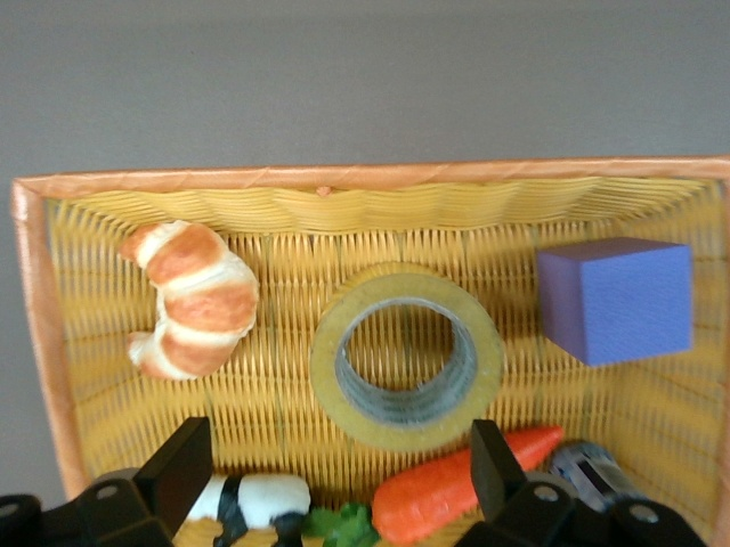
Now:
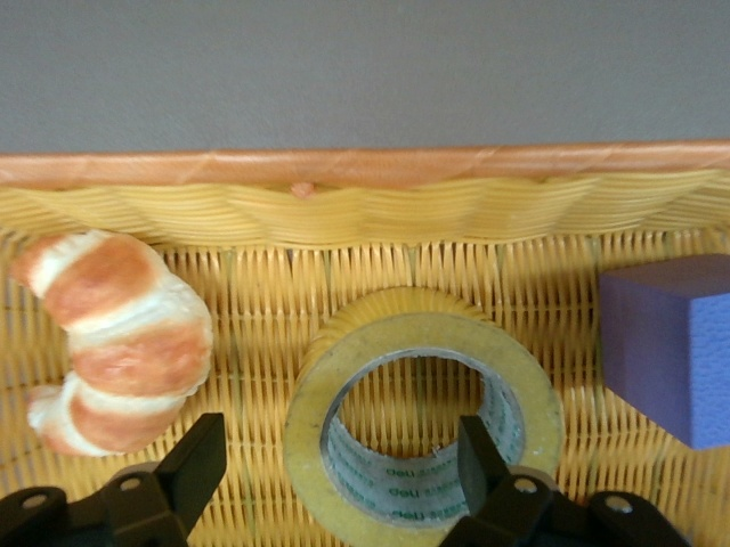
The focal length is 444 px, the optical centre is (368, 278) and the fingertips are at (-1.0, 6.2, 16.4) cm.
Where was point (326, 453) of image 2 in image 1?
[338, 373]
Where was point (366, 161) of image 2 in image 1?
[365, 172]
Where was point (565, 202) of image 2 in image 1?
[502, 199]
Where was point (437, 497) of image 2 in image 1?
[418, 410]
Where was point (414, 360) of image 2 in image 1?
[401, 312]
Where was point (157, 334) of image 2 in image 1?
[224, 289]
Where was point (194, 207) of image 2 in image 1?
[249, 204]
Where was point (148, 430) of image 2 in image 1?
[215, 359]
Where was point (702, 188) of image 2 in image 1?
[596, 189]
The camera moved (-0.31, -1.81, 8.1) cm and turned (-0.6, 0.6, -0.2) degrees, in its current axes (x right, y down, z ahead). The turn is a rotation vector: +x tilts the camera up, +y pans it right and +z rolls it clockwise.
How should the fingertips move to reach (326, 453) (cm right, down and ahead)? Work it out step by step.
Match in image 1: (338, 373)
Lens distortion: small
Corrected for the turn = (338, 373) rotated by (0.6, -0.6, 0.2) degrees = (333, 368)
Parallax in y = 368 - 453 = -85 px
Pixels from centre = 368 - 278 = 90 px
Depth = (focal length × move down - pixels from centre × move ahead) / parallax = (444 × (-1.81) - 90 × 8.1) / (-85) = (-803.64 - 729) / (-85) = -1532.64 / (-85) = 18.0 cm
Right of the camera = (x - centre x) × depth / focal length = (326 - 368) × 18.0 / 444 = -1.7 cm
Down from the camera = (y - centre y) × depth / focal length = (453 - 278) × 18.0 / 444 = 7.1 cm
From the fingertips = (right, down, depth) - fingertips = (-1.7, 7.1, 18.0) - (-1.0, 6.2, 16.4) = (-0.7, 0.9, 1.6) cm
If I closed now, would that point be between the fingertips? maybe
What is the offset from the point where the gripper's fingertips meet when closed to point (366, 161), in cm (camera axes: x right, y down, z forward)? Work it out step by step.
Match in image 1: (365, 172)
Lens distortion: small
Corrected for the turn = (365, 172) rotated by (0.6, -0.6, 0.2) degrees = (361, 167)
Parallax in y = 167 - 161 = 6 px, too small to triangulate
Estimated depth ≈ 14.8 cm
Right of the camera = (x - centre x) × depth / focal length = (366 - 368) × 14.8 / 444 = -0.1 cm
Down from the camera = (y - centre y) × depth / focal length = (161 - 278) × 14.8 / 444 = -3.9 cm
From the fingertips = (right, down, depth) - fingertips = (-0.1, -3.9, 14.8) - (-1.0, 6.2, 16.4) = (0.9, -10.1, -1.6) cm
If I closed now, would that point be between the fingertips? no
